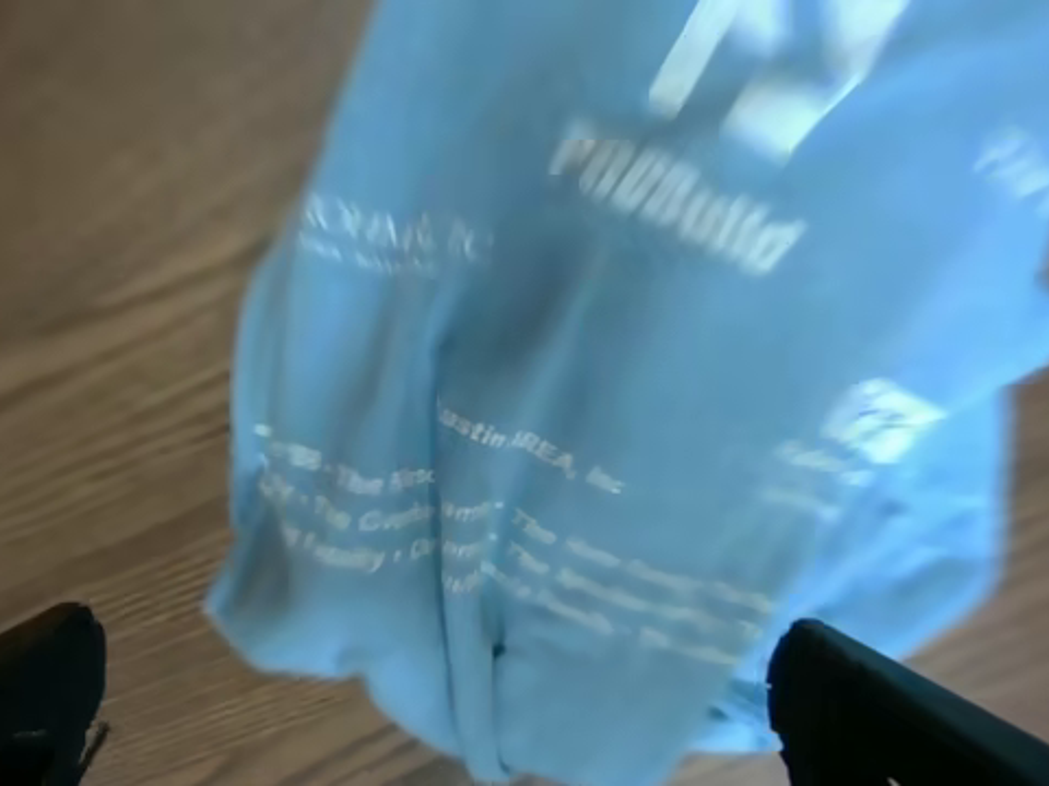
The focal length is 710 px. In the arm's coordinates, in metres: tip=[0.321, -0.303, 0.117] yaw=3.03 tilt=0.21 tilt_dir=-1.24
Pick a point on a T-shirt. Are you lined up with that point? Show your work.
T-shirt: pixel (658, 415)
Going straight down, the gripper lands at: (466, 464)
Error right in the picture ≈ 0.042 m
Error up in the picture ≈ 0.012 m
Picture right, in the arm's axes = (cos(yaw), sin(yaw)) = (cos(3.03), sin(3.03)) = (-0.994, 0.111)
Picture up, in the arm's axes = (-sin(yaw), cos(yaw)) = (-0.111, -0.994)
Move = error right × picture right + error up × picture up = 0.042 × (-0.994, 0.111) + 0.012 × (-0.111, -0.994) = (-0.043, -0.007) m
New position = tip + move = (0.321, -0.303) + (-0.043, -0.007) = (0.278, -0.310) m
Length of the move = √((-0.043)² + (-0.007)²) = 0.044 m
Lined up (within 0.02 m)? 0.044 ≥ 0.02, so no
